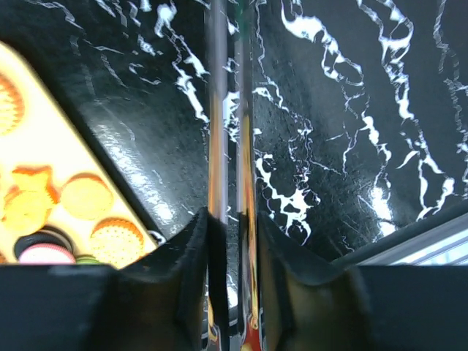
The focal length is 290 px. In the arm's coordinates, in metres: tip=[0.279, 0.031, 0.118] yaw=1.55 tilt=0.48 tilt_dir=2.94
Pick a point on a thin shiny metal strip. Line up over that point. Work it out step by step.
Thin shiny metal strip: pixel (218, 25)
Where the gripper would land: (223, 153)
Error right in the image ~ -0.001 m
Error up in the image ~ 0.099 m
Image right, in the arm's axes = (cos(yaw), sin(yaw)) = (cos(1.55), sin(1.55)) = (0.021, 1.000)
Image up, in the arm's axes = (-sin(yaw), cos(yaw)) = (-1.000, 0.021)
Move = error right * image right + error up * image up = -0.001 * (0.021, 1.000) + 0.099 * (-1.000, 0.021) = (-0.099, 0.001) m
Target = tip + move = (0.279, 0.031) + (-0.099, 0.001) = (0.180, 0.032) m
Length of the move = sqrt((-0.099)**2 + 0.001**2) = 0.099 m
Lined up before moving (within 0.02 m)? 0.099 >= 0.02, so no
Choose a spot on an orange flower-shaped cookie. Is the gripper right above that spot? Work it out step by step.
Orange flower-shaped cookie: pixel (30, 204)
Where the gripper would land: (223, 153)
Error right in the image ~ -0.158 m
Error up in the image ~ -0.030 m
Image right, in the arm's axes = (cos(yaw), sin(yaw)) = (cos(1.55), sin(1.55)) = (0.021, 1.000)
Image up, in the arm's axes = (-sin(yaw), cos(yaw)) = (-1.000, 0.021)
Move = error right * image right + error up * image up = -0.158 * (0.021, 1.000) + (-0.030) * (-1.000, 0.021) = (0.027, -0.159) m
Target = tip + move = (0.279, 0.031) + (0.027, -0.159) = (0.306, -0.128) m
Length of the move = sqrt(0.027**2 + (-0.159)**2) = 0.161 m
Lined up (within 0.02 m)? 0.161 >= 0.02, so no
